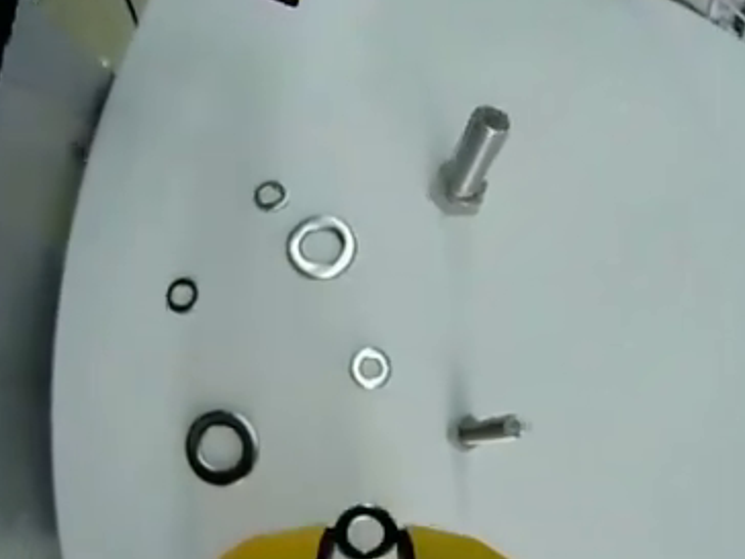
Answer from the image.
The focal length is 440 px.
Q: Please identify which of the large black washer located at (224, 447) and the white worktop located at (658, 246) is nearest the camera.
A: large black washer
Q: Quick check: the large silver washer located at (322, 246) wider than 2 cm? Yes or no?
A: yes
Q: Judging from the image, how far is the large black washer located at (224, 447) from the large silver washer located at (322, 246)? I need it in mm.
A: 113
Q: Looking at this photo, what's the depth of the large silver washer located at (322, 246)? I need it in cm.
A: 22.5
